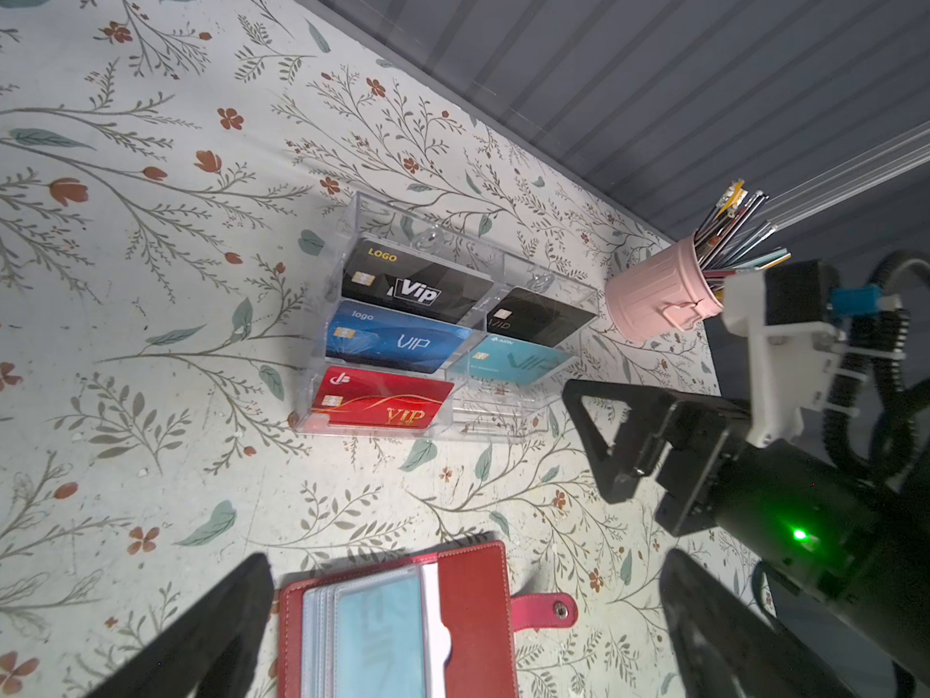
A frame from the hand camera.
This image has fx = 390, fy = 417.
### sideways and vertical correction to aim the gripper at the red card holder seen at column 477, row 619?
Right 0.4 inches, down 7.5 inches

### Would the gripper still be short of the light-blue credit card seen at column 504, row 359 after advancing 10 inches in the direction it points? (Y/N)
N

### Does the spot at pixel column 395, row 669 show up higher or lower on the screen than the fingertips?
Lower

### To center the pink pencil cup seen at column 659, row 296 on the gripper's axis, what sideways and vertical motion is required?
Right 9.1 inches, down 2.5 inches

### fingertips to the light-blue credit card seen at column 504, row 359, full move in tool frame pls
Right 1.3 inches, down 2.0 inches, forward 7.8 inches

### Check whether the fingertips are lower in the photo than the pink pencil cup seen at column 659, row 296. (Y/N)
Y

